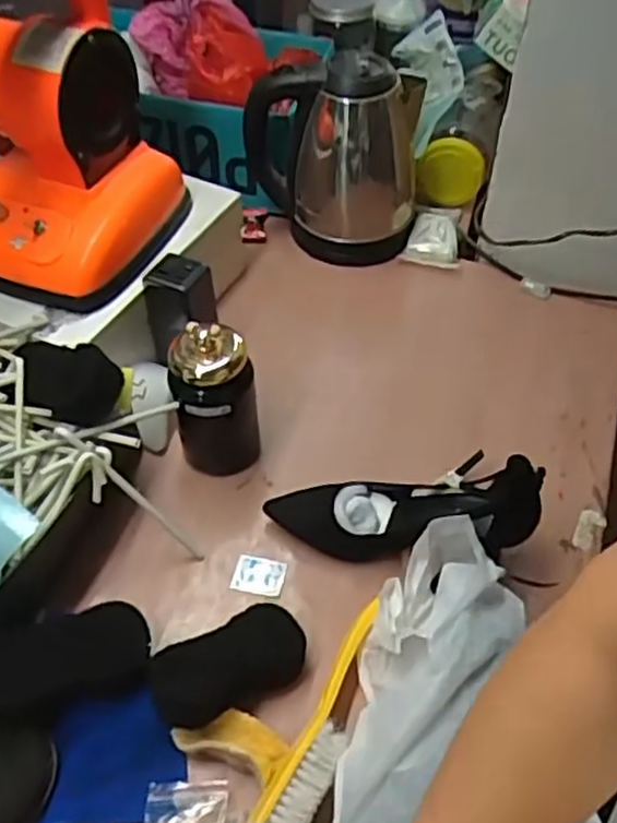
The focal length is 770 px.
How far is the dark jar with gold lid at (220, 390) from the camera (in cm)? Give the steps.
Edges: (206, 322), (221, 476)
Real size ≈ 14.4 cm
Apparent size = √((221 − 206)² + (476 − 322)²) = 155 px
Depth = focal length × real size / apparent size = 770 × 14.4 / 155 = 71.5 cm
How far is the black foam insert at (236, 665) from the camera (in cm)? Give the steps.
Edges: (153, 703), (303, 630)
Real size ≈ 13.3 cm
Apparent size = √((303 − 153)² + (703 − 630)²) = 167 px
Depth = focal length × real size / apparent size = 770 × 13.3 / 167 = 61.3 cm
